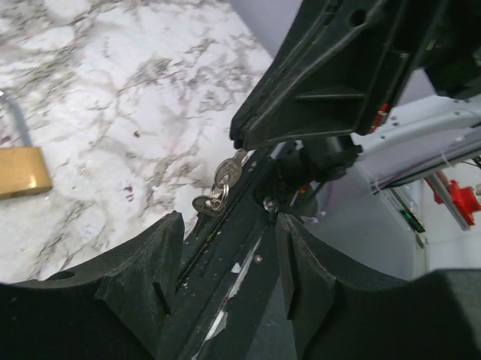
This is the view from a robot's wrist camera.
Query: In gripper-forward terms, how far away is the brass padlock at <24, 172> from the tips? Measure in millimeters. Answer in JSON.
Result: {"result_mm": 102}
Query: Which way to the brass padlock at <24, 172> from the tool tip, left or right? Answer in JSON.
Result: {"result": "left"}
